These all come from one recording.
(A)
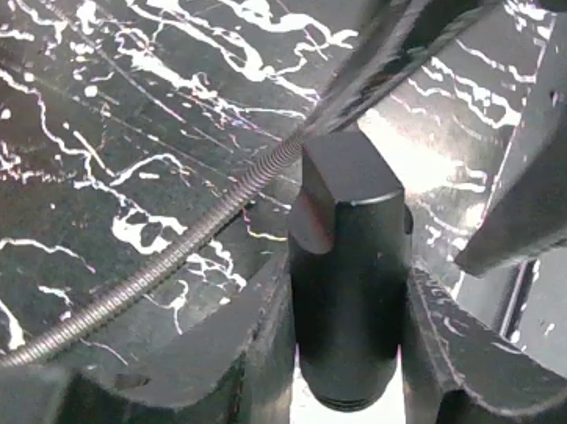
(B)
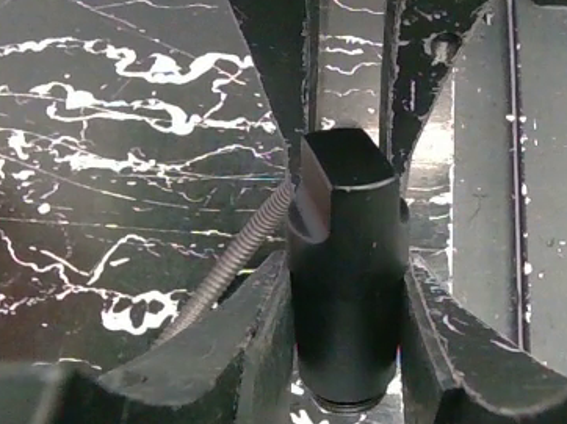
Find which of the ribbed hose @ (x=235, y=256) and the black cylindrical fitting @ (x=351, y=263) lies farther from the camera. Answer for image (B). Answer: the ribbed hose
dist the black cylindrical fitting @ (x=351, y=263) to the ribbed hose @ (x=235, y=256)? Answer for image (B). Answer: 25.5 centimeters
